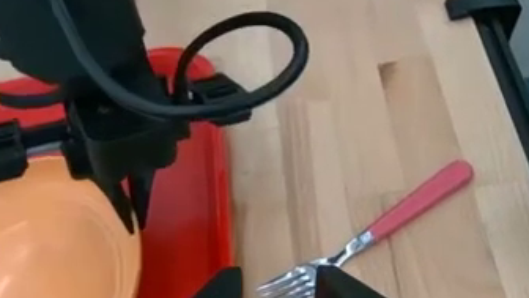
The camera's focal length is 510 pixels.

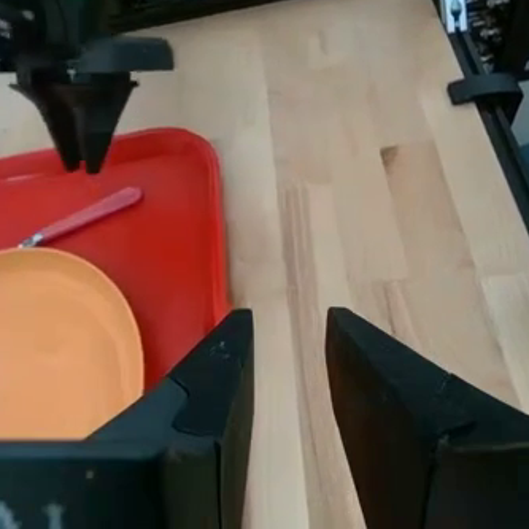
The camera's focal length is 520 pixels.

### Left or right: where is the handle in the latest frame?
left

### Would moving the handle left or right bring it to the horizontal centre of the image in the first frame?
left

